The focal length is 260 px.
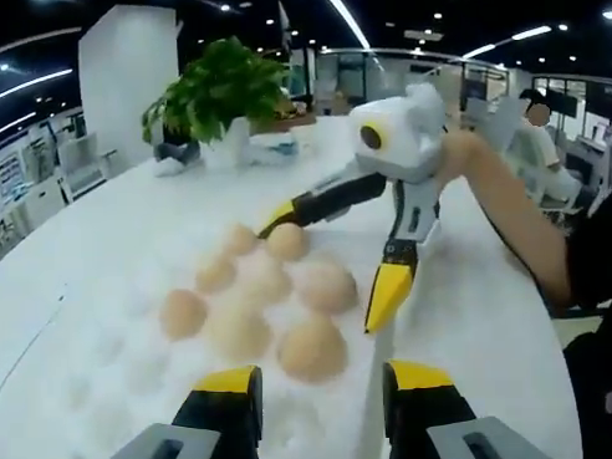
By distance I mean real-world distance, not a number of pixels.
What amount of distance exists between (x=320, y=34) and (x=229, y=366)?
6.101m

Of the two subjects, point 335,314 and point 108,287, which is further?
point 108,287

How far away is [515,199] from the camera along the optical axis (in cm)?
21.3

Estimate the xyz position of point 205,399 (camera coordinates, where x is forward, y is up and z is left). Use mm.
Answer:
(68, -55, 33)

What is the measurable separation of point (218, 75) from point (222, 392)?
2.011 feet

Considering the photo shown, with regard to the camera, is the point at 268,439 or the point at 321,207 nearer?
the point at 268,439

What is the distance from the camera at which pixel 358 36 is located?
4349mm

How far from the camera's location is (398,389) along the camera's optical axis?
8.0 centimetres

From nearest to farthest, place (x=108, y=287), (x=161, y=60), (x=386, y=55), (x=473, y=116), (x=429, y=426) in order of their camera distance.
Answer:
(x=429, y=426), (x=108, y=287), (x=161, y=60), (x=473, y=116), (x=386, y=55)

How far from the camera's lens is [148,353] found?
0.153 m

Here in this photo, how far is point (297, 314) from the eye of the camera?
183mm

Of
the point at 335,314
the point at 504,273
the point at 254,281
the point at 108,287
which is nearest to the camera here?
the point at 335,314

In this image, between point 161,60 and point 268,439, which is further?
point 161,60

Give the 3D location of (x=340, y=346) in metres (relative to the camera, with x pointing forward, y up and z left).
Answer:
(0.144, -0.069, -0.020)

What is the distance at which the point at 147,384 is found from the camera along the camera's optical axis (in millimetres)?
130

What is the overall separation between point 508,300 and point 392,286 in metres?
0.157

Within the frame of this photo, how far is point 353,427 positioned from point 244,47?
688mm

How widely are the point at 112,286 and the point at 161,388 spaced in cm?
21.1

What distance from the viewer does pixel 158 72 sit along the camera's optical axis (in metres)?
2.591

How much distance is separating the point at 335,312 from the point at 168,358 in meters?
0.125

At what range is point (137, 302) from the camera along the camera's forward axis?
0.662ft

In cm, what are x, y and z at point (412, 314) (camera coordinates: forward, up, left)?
(21.0, -7.4, -9.4)

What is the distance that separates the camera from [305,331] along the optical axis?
0.149 m
